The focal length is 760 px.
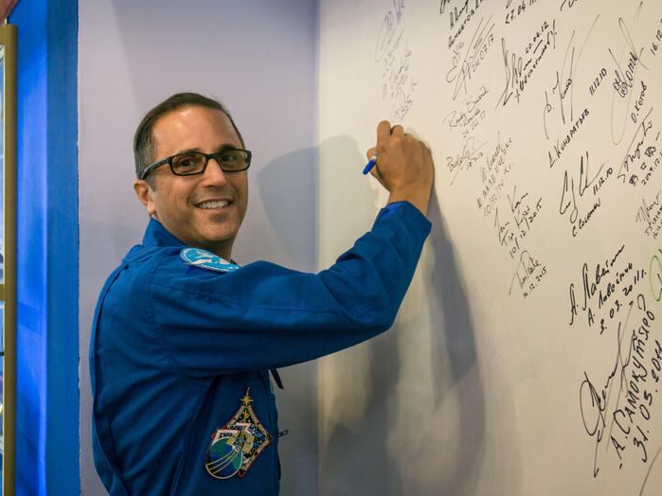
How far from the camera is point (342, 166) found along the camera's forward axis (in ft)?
5.75

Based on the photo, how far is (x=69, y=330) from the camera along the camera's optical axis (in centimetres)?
160

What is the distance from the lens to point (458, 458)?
1.39 meters

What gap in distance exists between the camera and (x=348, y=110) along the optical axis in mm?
1732

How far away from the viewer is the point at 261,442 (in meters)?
1.34

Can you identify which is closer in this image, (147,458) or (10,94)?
(147,458)

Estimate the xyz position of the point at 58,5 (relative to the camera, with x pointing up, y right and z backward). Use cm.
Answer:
(51, -58, -161)

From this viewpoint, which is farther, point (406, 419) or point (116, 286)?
point (406, 419)

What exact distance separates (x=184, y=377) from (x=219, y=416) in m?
0.10

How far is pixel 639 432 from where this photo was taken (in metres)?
1.03

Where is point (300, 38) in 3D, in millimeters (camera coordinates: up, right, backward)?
(509, -74, -1855)

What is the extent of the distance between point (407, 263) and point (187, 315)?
0.38m

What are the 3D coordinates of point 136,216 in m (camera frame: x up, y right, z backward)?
(0.07, -0.42, -1.65)

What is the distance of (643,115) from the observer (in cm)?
102

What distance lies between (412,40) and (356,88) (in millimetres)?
228

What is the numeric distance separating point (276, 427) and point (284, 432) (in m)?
0.27

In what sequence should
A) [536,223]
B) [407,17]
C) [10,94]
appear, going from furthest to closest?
[10,94]
[407,17]
[536,223]

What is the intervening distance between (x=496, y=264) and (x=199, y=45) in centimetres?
87

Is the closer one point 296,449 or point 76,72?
point 76,72

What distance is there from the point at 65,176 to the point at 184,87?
33 centimetres

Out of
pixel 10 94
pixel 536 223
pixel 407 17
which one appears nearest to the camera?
pixel 536 223

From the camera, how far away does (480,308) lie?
133 centimetres

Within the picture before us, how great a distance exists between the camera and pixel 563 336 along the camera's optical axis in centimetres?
116
